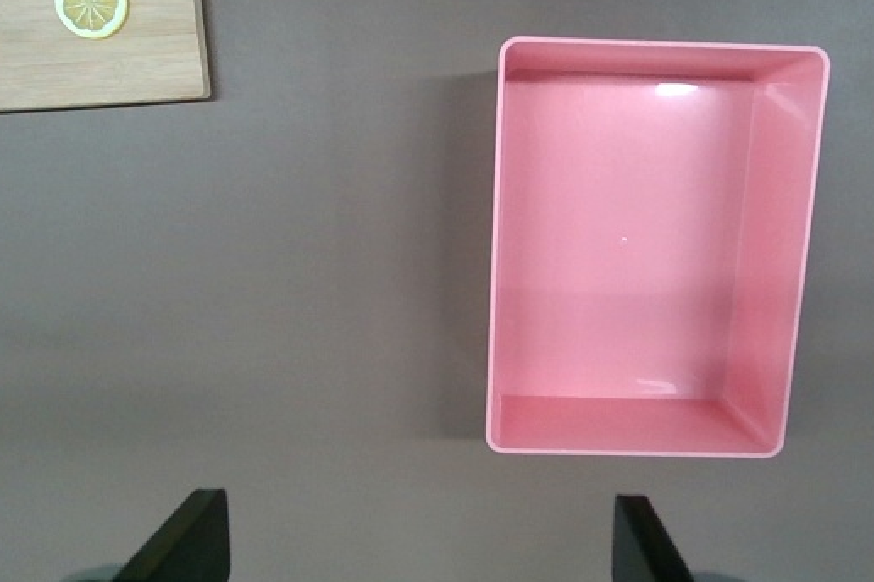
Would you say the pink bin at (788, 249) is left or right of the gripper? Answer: right
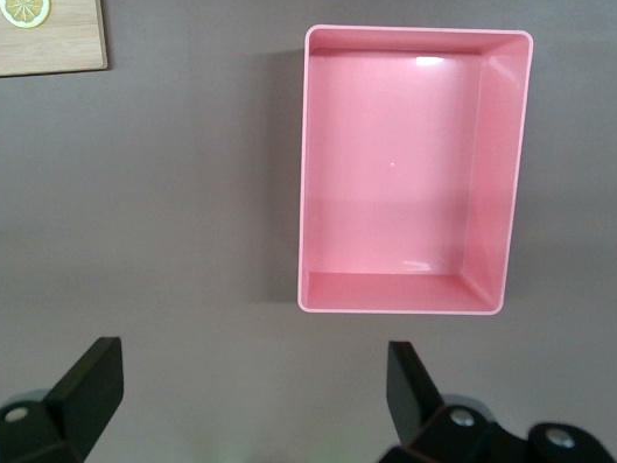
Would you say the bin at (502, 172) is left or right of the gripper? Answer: right
